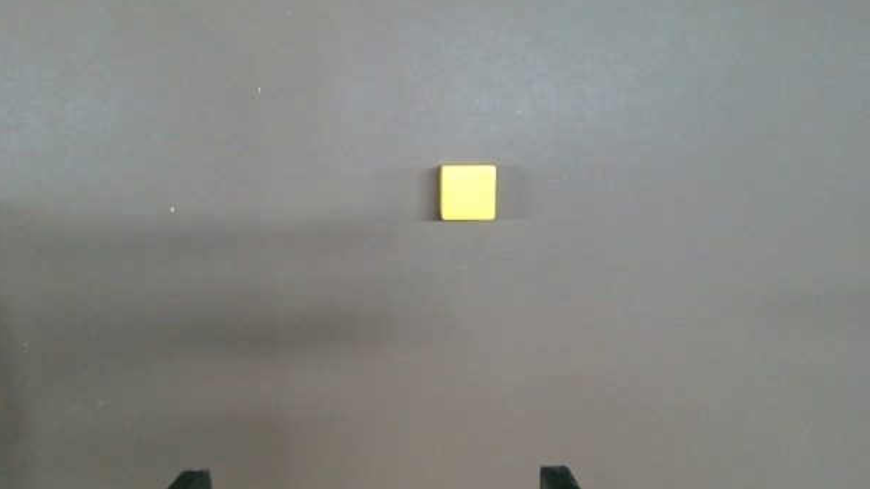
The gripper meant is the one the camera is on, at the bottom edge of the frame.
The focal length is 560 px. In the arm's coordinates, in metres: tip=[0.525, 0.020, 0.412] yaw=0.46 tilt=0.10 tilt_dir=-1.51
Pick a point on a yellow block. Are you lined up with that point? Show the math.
Yellow block: at (469, 184)
Where the gripper would land: (414, 248)
Offset right in the image ≈ 0.053 m
Offset up in the image ≈ 0.066 m
Image right, in the arm's axes = (cos(yaw), sin(yaw)) = (cos(0.46), sin(0.46)) = (0.896, 0.444)
Image up, in the arm's axes = (-sin(yaw), cos(yaw)) = (-0.444, 0.896)
Move = offset right · image right + offset up · image up = 0.053 · (0.896, 0.444) + 0.066 · (-0.444, 0.896) = (0.018, 0.083) m
Target = tip + move = (0.525, 0.020) + (0.018, 0.083) = (0.543, 0.103) m
Distance to move = √(0.018² + 0.083²) = 0.085 m
Lined up (within 0.02 m)? 0.085 ≥ 0.02, so no
